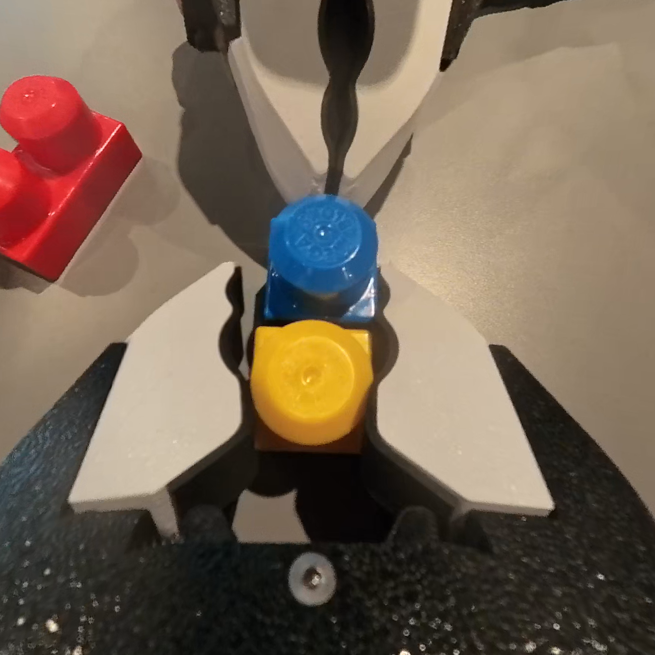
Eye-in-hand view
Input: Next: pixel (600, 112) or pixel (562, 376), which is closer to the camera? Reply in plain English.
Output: Comparing pixel (600, 112) and pixel (562, 376), the smaller distance from the camera belongs to pixel (562, 376).
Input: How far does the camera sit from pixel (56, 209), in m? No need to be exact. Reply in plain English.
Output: The estimated depth of pixel (56, 209) from the camera is 0.13 meters.
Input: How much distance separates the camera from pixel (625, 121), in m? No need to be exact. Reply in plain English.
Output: The distance between the lens and pixel (625, 121) is 0.18 meters.
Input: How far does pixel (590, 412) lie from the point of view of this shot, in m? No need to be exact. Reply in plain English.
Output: The estimated depth of pixel (590, 412) from the camera is 0.15 meters.
